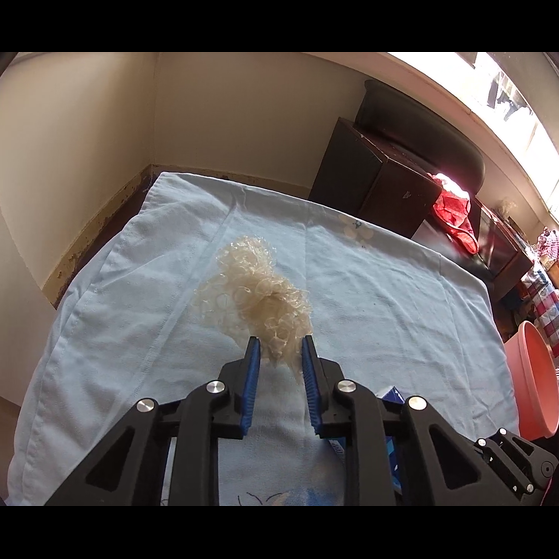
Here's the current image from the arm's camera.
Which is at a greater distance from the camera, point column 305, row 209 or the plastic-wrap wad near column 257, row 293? Point column 305, row 209.
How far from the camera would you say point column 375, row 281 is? Roughly 236 millimetres.
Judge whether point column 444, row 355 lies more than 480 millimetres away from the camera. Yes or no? No.
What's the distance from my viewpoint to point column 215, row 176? Roughly 1192 millimetres.
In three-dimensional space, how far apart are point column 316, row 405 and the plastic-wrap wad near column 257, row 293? Roughly 70 millimetres.
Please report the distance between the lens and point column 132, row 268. Roughly 168 millimetres.
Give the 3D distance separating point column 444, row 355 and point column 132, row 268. Roughly 313 millimetres.
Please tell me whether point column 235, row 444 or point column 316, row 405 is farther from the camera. Point column 235, row 444.
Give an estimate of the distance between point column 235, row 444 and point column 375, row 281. Roughly 204 millimetres.
